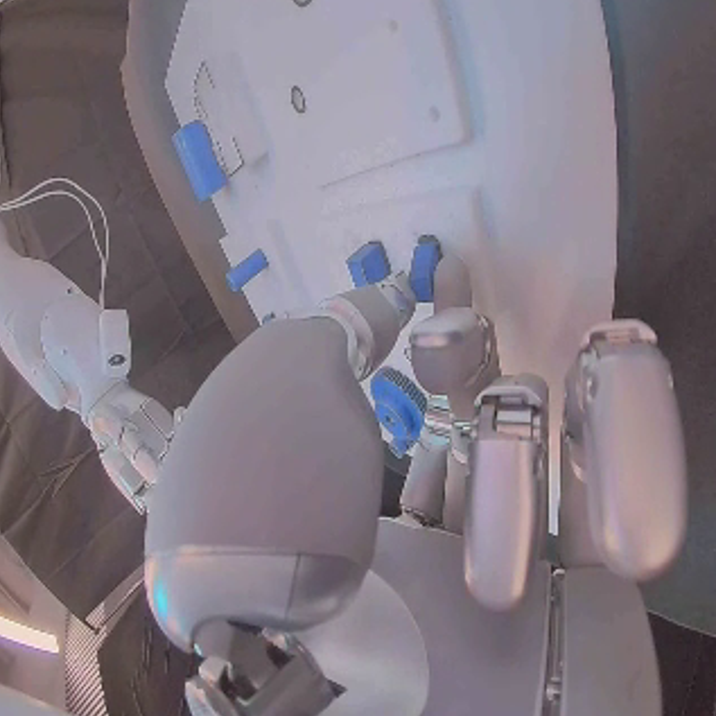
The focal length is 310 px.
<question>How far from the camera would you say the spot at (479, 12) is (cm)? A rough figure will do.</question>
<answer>Close to 7 centimetres.</answer>
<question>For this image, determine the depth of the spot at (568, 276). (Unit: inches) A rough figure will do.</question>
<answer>It's 4 inches away.</answer>
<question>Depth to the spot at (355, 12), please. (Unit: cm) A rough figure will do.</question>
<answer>Roughly 10 centimetres from the viewpoint.</answer>
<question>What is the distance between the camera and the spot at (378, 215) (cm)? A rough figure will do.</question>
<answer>Around 15 centimetres.</answer>
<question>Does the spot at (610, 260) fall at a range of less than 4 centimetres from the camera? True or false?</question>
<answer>false</answer>
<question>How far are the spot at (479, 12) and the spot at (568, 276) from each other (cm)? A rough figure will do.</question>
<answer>I'd say 9 centimetres.</answer>
